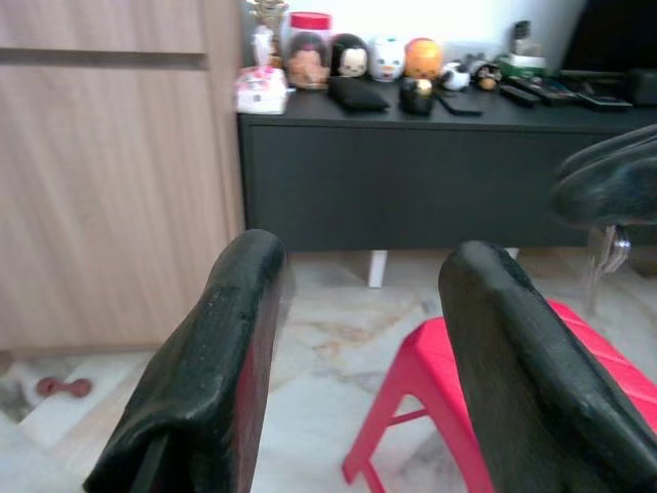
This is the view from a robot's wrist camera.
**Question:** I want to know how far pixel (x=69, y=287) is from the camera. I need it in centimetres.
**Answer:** It's roughly 82.2 centimetres from the lens.

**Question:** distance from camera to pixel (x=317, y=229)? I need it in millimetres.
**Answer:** Pixel (x=317, y=229) sits about 1012 millimetres away.

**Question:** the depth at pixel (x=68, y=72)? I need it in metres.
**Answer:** Roughly 0.586 metres from the viewpoint.

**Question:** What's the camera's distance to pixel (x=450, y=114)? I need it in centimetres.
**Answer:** 93.3 centimetres.

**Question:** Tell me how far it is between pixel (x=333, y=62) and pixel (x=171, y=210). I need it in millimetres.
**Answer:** About 626 millimetres, straight-line.

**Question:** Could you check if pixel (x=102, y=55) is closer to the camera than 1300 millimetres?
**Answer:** Yes.

